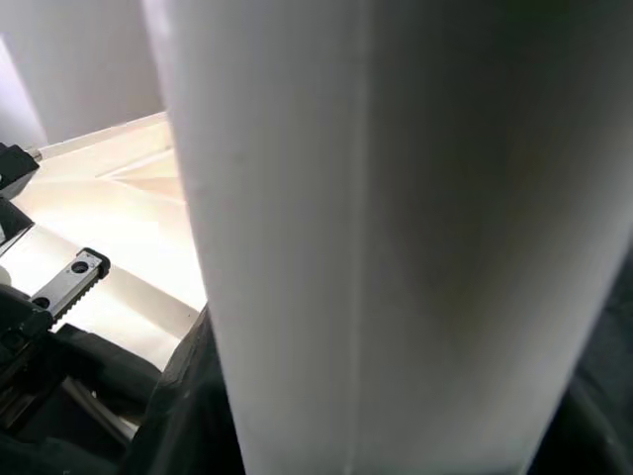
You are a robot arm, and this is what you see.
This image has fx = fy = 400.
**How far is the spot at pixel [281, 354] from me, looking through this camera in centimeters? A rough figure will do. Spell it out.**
five centimetres

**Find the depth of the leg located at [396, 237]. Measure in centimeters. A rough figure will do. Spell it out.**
four centimetres

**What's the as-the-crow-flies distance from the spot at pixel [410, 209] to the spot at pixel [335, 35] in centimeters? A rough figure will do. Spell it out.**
two centimetres

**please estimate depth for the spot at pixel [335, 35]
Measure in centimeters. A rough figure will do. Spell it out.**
four centimetres

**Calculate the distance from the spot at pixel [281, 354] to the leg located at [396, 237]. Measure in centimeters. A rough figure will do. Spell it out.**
two centimetres

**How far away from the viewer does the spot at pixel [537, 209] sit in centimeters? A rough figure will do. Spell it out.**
four centimetres

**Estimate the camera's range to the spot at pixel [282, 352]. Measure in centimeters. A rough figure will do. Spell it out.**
five centimetres

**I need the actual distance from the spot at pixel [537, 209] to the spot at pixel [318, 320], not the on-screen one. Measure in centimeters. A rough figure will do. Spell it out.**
three centimetres

